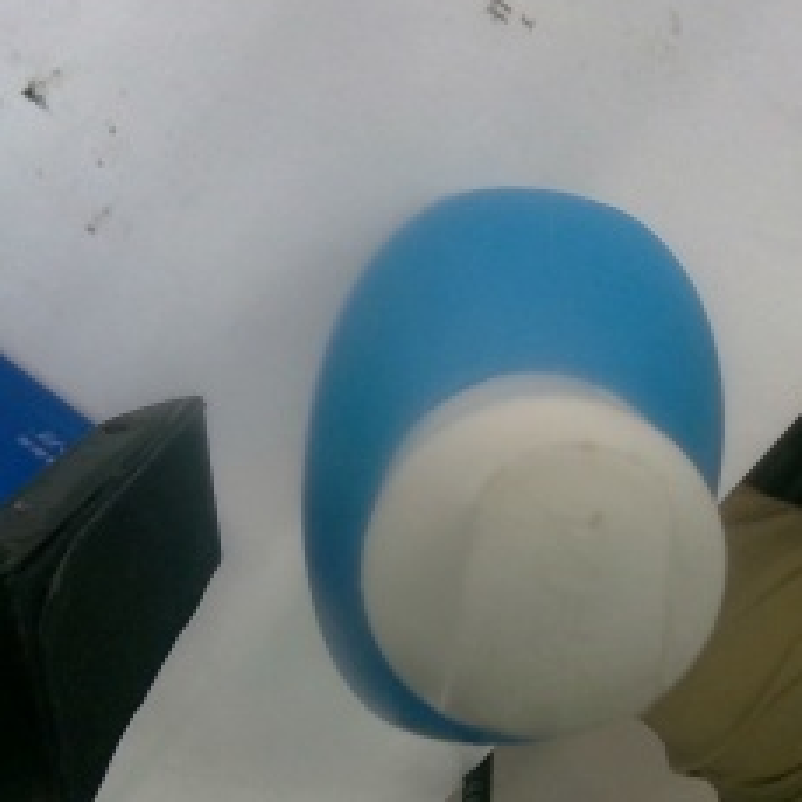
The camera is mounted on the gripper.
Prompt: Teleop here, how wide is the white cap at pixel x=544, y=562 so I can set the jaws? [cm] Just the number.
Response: 3.1

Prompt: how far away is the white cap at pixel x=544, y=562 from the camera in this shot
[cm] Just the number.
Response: 5.9

